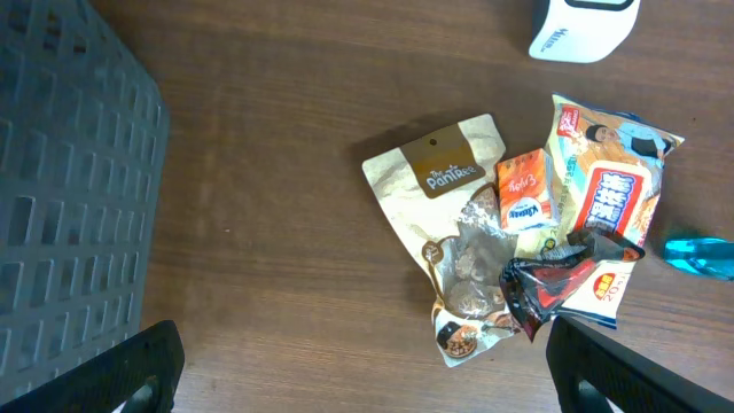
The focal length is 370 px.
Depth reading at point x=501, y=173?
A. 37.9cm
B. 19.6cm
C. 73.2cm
A. 37.9cm
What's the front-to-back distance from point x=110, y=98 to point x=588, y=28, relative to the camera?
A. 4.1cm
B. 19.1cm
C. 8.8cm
C. 8.8cm
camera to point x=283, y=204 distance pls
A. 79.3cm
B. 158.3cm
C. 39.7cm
C. 39.7cm
